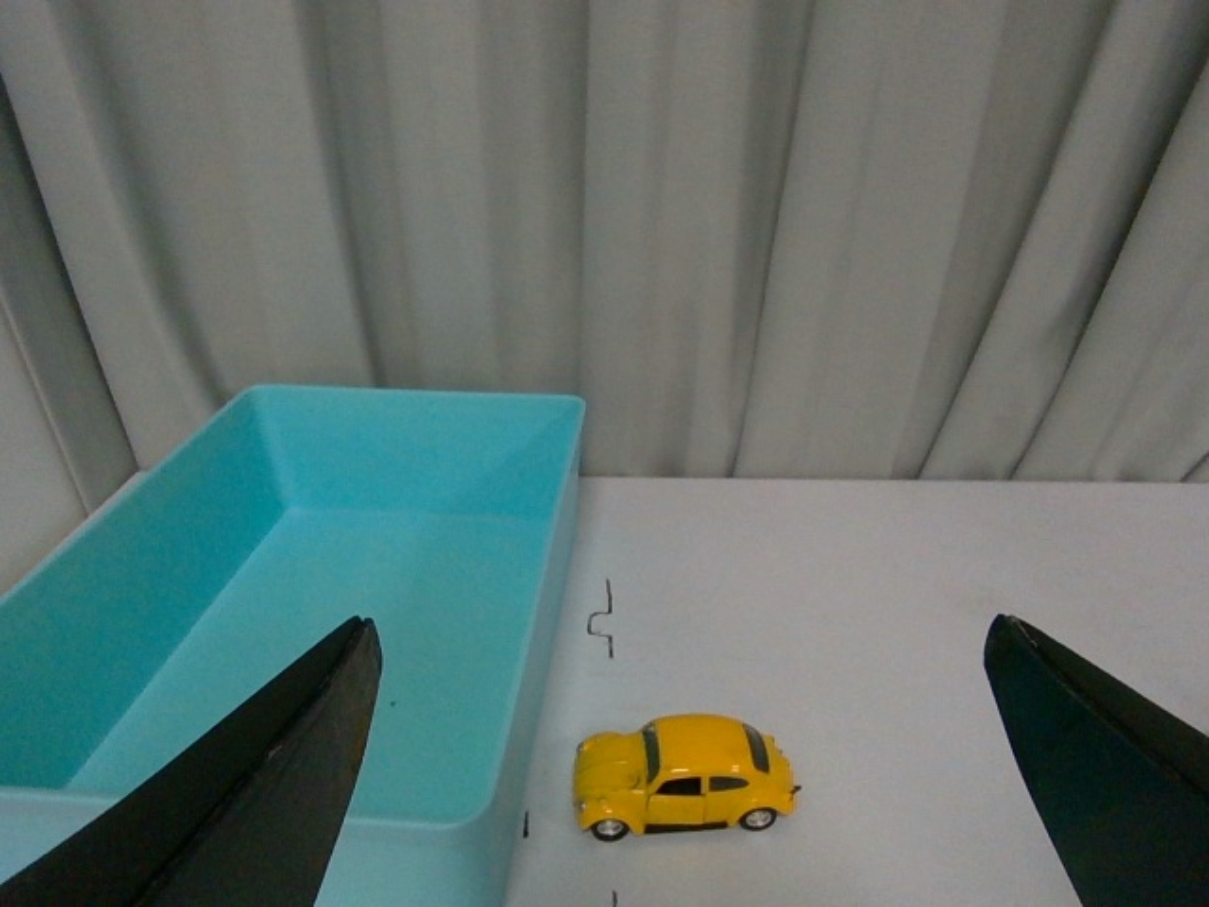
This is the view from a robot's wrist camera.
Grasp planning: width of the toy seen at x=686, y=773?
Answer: 0.049 metres
